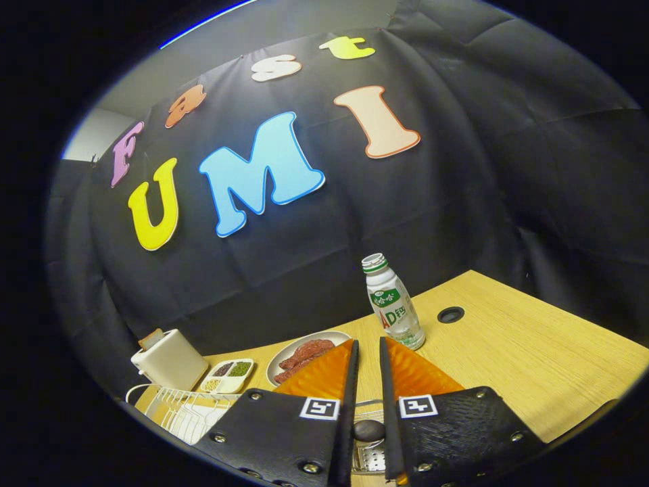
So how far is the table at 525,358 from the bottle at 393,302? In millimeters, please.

Approx. 228 millimeters

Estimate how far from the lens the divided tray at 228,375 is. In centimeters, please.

Approx. 42.7 centimeters

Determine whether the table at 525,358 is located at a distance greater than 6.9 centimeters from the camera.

Yes

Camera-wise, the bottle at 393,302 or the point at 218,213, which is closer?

The bottle at 393,302

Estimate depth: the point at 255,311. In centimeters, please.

Approx. 61.4 centimeters

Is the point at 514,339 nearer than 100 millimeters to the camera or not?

No

